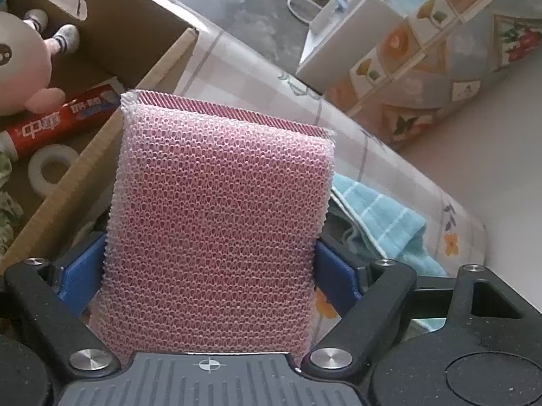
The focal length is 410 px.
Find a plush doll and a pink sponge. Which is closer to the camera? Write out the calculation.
Plush doll: pixel (0, 57), depth ~ 27.5 cm
Pink sponge: pixel (220, 194), depth ~ 11.7 cm
Depths: 11.7 < 27.5
Closer: pink sponge
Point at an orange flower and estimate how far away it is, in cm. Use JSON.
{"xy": [449, 238], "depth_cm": 44.3}
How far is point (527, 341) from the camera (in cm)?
5.2
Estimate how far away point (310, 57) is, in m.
1.010
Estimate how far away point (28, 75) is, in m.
0.291
